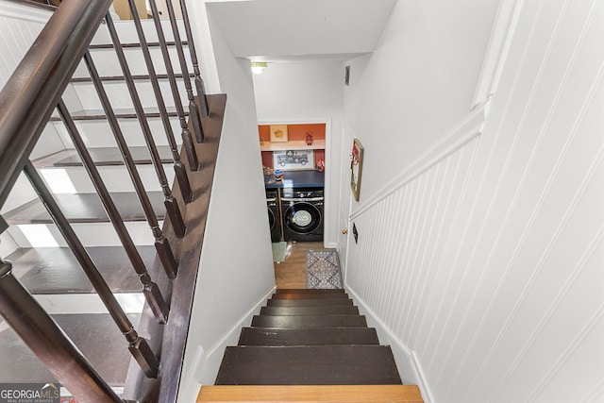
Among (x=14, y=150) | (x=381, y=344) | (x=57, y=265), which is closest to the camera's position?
(x=14, y=150)

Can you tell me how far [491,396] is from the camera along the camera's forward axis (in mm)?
653

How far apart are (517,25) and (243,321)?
6.91ft

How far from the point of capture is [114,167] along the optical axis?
139 centimetres

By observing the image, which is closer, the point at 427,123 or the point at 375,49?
the point at 427,123

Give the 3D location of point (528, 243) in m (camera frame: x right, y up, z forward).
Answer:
(0.46, -0.09, 0.53)

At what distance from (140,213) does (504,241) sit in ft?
4.62

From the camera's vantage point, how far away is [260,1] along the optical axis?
1.33 m

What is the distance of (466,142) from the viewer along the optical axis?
74 centimetres

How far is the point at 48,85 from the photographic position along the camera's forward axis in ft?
1.56

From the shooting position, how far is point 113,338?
1.03 meters

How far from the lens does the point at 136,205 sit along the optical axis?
1.32 m

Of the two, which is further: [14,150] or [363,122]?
[363,122]

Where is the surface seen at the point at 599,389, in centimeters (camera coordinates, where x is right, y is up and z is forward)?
(45, -28, 39)

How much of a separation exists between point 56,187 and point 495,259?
1.98 m

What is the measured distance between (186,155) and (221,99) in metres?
0.44

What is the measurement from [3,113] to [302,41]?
1.74 m

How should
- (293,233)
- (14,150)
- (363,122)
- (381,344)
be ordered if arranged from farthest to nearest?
(293,233) → (363,122) → (381,344) → (14,150)

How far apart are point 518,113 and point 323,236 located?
14.8 feet

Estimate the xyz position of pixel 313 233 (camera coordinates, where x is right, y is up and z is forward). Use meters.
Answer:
(0.23, -0.62, 4.97)

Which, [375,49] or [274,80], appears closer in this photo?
[375,49]

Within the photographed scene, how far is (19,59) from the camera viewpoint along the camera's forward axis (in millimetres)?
1449

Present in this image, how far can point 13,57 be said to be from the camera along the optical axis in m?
1.39
